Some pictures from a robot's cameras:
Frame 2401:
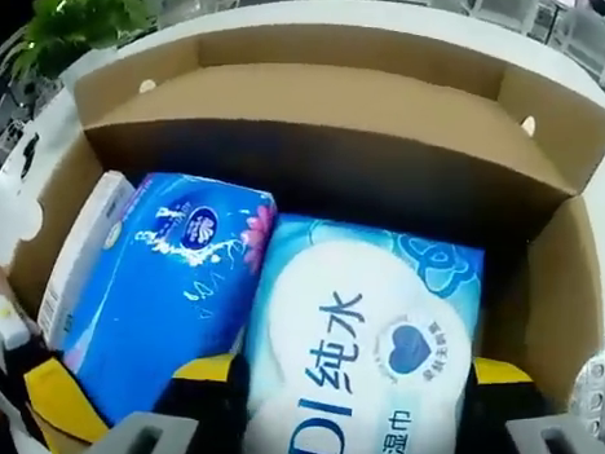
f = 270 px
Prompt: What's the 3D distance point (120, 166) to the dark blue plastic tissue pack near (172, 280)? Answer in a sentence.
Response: distance from point (120, 166) to the dark blue plastic tissue pack near (172, 280) is roughly 106 millimeters

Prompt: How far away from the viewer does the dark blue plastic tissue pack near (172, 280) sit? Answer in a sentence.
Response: The estimated depth of the dark blue plastic tissue pack near (172, 280) from the camera is 100 millimeters.

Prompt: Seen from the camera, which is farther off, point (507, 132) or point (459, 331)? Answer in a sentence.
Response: Between point (507, 132) and point (459, 331), the greater distance from the camera belongs to point (507, 132).

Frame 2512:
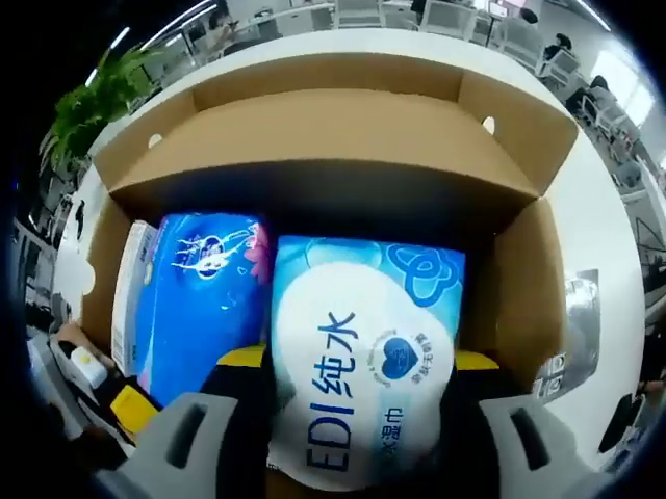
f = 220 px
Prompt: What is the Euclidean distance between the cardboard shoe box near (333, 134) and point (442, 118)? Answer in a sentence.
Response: The distance of the cardboard shoe box near (333, 134) from point (442, 118) is about 72 millimeters.

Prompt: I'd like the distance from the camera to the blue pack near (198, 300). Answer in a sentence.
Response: The range from the camera to the blue pack near (198, 300) is 85 millimeters.

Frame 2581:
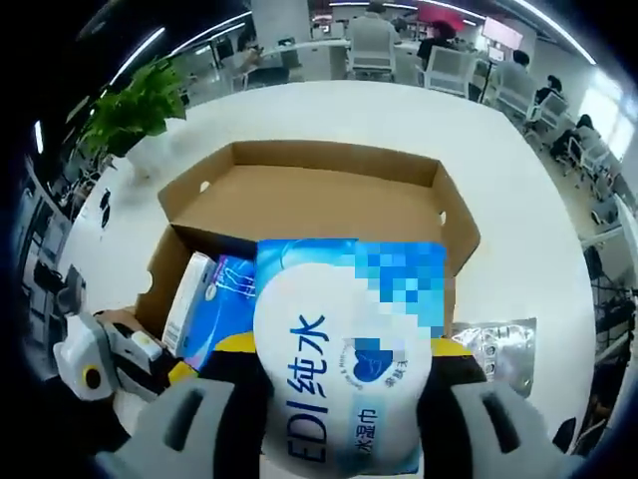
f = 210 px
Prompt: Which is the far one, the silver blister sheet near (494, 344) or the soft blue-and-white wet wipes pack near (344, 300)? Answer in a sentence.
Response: Given the silver blister sheet near (494, 344) and the soft blue-and-white wet wipes pack near (344, 300), the farther one from the lens is the silver blister sheet.

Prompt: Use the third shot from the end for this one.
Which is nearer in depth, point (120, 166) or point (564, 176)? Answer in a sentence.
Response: For point (120, 166) versus point (564, 176), closer to the camera is point (564, 176).

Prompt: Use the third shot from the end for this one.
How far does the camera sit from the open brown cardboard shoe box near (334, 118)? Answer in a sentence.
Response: The camera is separated from the open brown cardboard shoe box near (334, 118) by 94 millimeters.

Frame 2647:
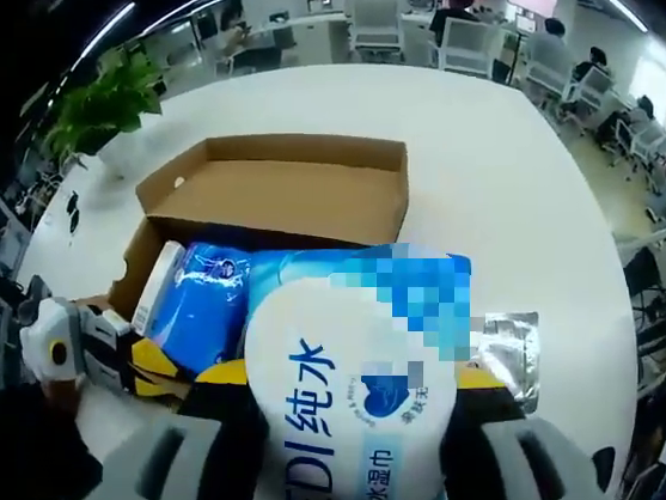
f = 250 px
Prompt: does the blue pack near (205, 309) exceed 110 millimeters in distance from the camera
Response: yes

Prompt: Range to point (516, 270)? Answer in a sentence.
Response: The distance between the lens and point (516, 270) is 252 millimeters.

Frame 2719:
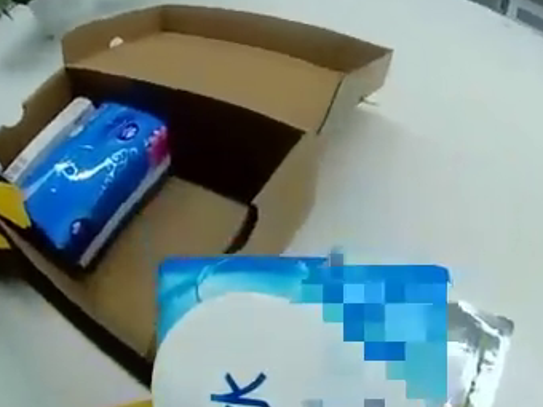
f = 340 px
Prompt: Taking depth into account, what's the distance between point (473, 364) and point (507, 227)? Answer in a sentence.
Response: Point (507, 227) lies at a distance from point (473, 364) of about 138 millimeters.

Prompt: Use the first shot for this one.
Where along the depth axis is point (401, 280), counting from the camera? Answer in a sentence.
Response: Seen from the camera, point (401, 280) lies at a depth of 87 millimeters.

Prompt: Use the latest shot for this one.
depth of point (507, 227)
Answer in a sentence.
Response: Point (507, 227) lies at roughly 256 millimeters from the camera.

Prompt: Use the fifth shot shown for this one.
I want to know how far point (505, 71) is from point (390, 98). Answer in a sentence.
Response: The 3D distance between point (505, 71) and point (390, 98) comes to 267 millimeters.

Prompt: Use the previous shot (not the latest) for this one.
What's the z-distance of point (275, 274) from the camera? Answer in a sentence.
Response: Seen from the camera, point (275, 274) lies at a depth of 101 millimeters.

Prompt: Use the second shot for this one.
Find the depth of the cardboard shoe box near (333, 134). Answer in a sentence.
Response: The cardboard shoe box near (333, 134) is at a depth of 86 millimeters.

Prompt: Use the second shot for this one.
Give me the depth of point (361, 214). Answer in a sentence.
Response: The distance between the lens and point (361, 214) is 100 millimeters.

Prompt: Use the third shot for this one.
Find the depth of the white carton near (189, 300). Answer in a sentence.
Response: From the lens, the white carton near (189, 300) is about 163 millimeters away.

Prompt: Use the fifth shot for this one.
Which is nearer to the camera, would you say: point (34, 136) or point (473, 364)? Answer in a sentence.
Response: Of point (34, 136) and point (473, 364), nearest the camera position is point (473, 364).

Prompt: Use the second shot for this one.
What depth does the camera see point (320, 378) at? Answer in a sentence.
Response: In camera coordinates, point (320, 378) has a depth of 74 millimeters.

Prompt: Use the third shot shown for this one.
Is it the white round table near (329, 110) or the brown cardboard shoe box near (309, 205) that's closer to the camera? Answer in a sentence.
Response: When the white round table near (329, 110) and the brown cardboard shoe box near (309, 205) are compared by distance to the camera, the closer is the brown cardboard shoe box.

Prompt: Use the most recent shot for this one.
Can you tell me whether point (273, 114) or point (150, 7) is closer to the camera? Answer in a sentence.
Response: Depth-wise, of point (273, 114) and point (150, 7), the nearer is point (273, 114).

